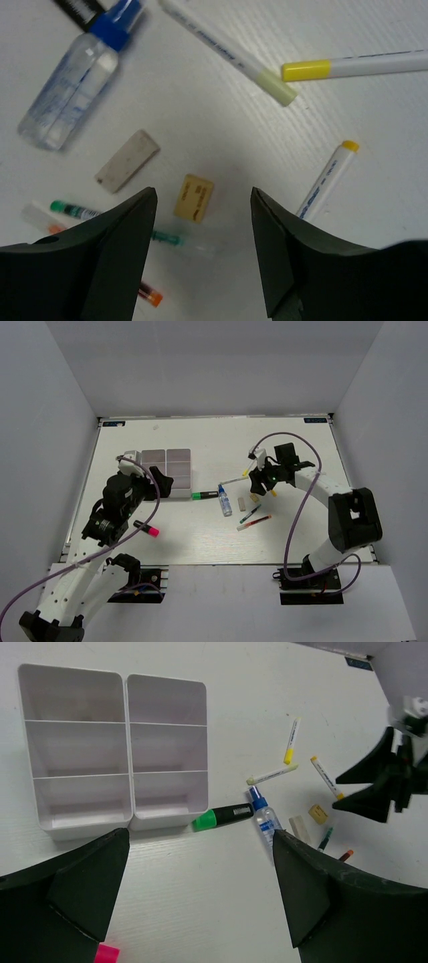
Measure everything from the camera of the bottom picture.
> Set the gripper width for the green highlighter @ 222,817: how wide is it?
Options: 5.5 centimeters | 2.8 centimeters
2.8 centimeters
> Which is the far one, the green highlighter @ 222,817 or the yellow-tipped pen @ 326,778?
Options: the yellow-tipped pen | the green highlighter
the yellow-tipped pen
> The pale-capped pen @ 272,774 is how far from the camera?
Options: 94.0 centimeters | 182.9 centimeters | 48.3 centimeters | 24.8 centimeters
48.3 centimeters
